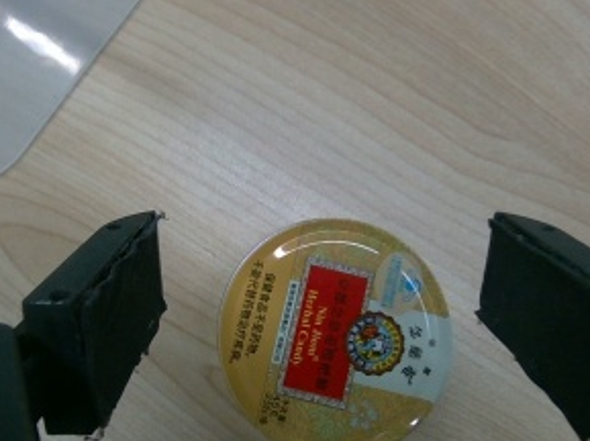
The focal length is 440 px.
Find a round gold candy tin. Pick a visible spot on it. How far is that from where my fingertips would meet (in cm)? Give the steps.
Where the fingertips would meet: pixel (317, 241), depth ≈ 11.2 cm
Round gold candy tin: pixel (335, 331), depth ≈ 13.0 cm
Ahead = object depth − fingertip depth = 13.0 − 11.2 = 1.8 cm
Right of the fingertips ≈ 0.7 cm
Down from the fingertips ≈ 2.8 cm
Straight-line distance = √(ahead² + right² + down²) = √(1.8² + 0.7² + 2.8²) = 3.4 cm
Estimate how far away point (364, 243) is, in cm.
13.4
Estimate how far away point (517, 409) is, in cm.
15.3
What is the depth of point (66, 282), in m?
0.07
